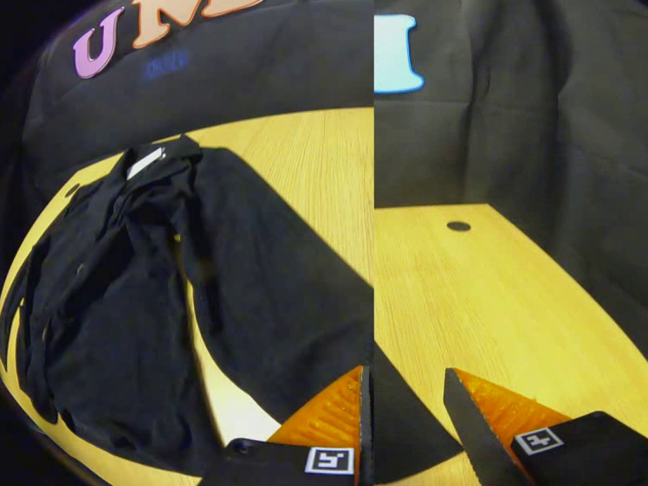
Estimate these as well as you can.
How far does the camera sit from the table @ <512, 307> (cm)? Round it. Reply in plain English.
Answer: The table @ <512, 307> has a depth from the camera of 31 cm.
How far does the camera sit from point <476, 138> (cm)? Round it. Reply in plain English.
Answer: Point <476, 138> has a depth from the camera of 64 cm.
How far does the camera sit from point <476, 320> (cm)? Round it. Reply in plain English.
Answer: Point <476, 320> has a depth from the camera of 31 cm.
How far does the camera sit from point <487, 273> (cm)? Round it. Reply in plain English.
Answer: Point <487, 273> has a depth from the camera of 40 cm.
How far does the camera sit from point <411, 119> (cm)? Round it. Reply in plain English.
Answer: Point <411, 119> has a depth from the camera of 65 cm.
